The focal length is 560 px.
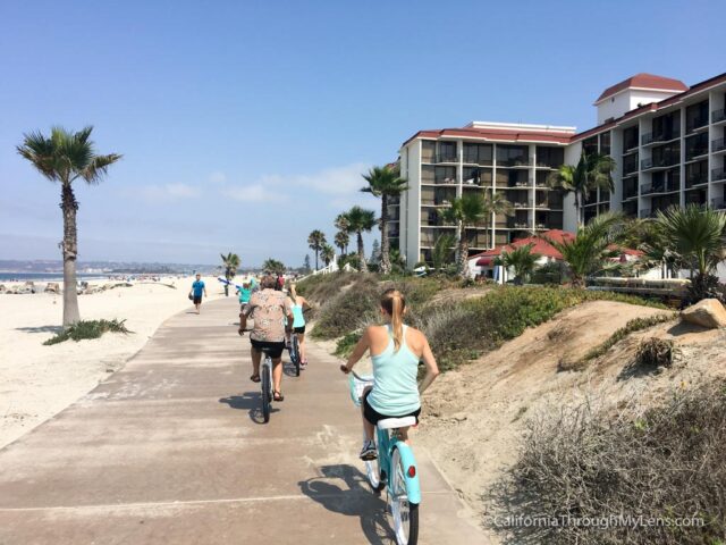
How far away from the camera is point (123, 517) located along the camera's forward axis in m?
4.34

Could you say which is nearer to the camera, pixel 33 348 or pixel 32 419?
pixel 32 419

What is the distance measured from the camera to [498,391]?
22.8 feet

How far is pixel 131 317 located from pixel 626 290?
18911mm

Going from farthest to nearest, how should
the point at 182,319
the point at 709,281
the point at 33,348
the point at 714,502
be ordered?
1. the point at 182,319
2. the point at 33,348
3. the point at 709,281
4. the point at 714,502

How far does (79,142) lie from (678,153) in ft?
154

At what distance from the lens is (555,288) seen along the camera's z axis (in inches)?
418

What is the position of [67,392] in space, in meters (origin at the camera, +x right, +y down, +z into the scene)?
(-4.63, 1.88, 8.84)

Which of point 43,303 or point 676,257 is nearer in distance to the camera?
point 676,257

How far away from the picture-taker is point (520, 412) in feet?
19.5

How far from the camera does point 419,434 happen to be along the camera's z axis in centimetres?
659

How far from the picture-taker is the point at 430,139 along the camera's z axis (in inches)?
2409

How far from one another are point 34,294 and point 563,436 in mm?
72683

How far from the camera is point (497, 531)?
4.13 m

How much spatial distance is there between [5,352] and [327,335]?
7.99 meters

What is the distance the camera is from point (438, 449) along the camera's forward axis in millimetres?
6035

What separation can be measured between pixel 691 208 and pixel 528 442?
515cm

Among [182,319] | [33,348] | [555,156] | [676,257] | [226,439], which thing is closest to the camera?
[226,439]

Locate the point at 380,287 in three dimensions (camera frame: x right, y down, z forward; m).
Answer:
(0.57, 0.50, 18.41)

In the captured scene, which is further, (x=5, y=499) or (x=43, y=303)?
(x=43, y=303)

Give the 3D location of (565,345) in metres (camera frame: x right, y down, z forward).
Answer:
(2.61, 0.94, 7.27)

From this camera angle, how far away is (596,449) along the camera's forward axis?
12.8 feet

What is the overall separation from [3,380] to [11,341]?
7137 mm
